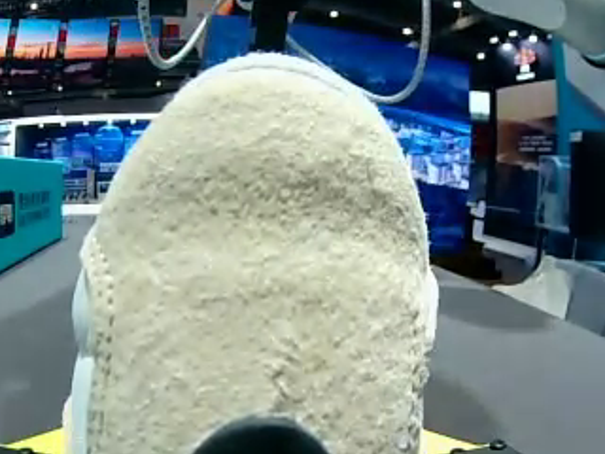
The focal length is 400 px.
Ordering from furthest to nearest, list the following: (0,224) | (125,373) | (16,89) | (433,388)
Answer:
(16,89), (0,224), (433,388), (125,373)

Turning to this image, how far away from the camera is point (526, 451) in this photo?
0.475 ft

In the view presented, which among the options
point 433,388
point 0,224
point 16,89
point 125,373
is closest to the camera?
point 125,373

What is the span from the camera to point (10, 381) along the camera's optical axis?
0.536ft

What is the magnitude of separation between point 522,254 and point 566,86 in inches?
81.09

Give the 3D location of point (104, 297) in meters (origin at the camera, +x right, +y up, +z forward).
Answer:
(-0.032, -0.011, 0.059)

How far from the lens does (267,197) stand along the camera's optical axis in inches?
2.60

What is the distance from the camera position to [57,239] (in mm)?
599

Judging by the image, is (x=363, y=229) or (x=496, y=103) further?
(x=496, y=103)

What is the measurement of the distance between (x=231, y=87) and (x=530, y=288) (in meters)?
2.06

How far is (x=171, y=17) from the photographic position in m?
4.55

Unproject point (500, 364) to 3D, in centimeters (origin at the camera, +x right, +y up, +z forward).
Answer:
(14.2, -9.1, 24.6)

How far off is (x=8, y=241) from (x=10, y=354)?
0.27m

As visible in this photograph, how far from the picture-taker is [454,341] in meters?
0.29

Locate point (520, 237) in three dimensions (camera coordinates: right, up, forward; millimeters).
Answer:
(2615, -42, 4286)

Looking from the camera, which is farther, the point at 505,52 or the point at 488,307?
the point at 505,52

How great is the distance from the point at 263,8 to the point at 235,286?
0.620 ft

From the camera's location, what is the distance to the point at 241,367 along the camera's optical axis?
0.187 feet

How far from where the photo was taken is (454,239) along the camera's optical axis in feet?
10.01

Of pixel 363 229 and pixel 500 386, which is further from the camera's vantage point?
pixel 500 386

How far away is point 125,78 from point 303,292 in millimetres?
5475

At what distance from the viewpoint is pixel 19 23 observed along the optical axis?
4.04 metres

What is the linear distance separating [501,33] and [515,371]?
582.9 cm
